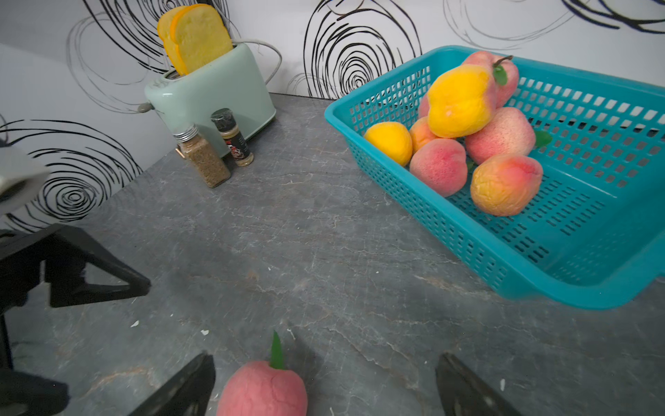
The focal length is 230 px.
Question: Gripper-to-pink peach seen at column 440, row 168 alignment offset, please. (in inches) Return JSON. Use signs: + is right and up.
Answer: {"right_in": 5, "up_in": 0}

Question: how much do we shift the wrist sideways to center the fingers on the turquoise basket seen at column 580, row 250
(in inches) Return JSON. Use signs: + is right.
Answer: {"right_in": 11}

Question: How deep is the pink peach seen at column 440, row 168 relative to the fingertips, in the gripper's pointing direction (inches)? Return JSON.
Answer: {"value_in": 8}

Question: If we only count the gripper's forward direction, how far is the turquoise basket from the fingertips (inches)? Return JSON.
Answer: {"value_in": 6}

